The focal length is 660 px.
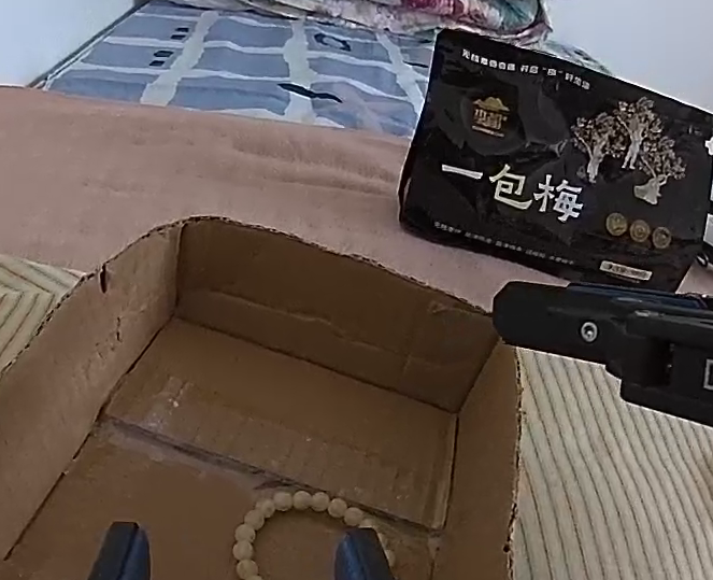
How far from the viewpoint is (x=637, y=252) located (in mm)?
481

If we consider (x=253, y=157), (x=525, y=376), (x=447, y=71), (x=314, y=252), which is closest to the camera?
(x=314, y=252)

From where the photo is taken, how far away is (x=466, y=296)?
433 mm

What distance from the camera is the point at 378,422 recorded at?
30.6 centimetres

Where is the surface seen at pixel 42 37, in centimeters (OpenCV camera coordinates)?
(-36.2, -31.9, 69.8)

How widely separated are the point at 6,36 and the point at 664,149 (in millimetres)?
635

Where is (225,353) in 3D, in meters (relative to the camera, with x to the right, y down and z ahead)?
(-0.064, 0.031, 0.317)

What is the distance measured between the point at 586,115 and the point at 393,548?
1.147 ft

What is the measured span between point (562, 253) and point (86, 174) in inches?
14.14

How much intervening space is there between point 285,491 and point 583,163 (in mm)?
341

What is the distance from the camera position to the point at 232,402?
11.48 inches

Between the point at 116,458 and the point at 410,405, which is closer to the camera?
the point at 116,458

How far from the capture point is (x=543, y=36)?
1.196 meters

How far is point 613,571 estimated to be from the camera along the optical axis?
0.882ft

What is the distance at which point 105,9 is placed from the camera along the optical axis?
3.050 feet

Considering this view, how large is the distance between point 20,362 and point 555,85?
0.401m

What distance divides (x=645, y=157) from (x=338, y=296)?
0.986 feet

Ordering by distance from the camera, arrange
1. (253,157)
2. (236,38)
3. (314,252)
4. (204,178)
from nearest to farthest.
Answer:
(314,252)
(204,178)
(253,157)
(236,38)

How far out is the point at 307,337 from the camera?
324mm

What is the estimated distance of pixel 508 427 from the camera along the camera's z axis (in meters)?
0.249

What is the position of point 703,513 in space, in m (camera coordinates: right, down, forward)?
(0.196, 0.113, 0.314)

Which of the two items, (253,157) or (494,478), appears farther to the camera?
(253,157)

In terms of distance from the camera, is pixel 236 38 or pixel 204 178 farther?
pixel 236 38
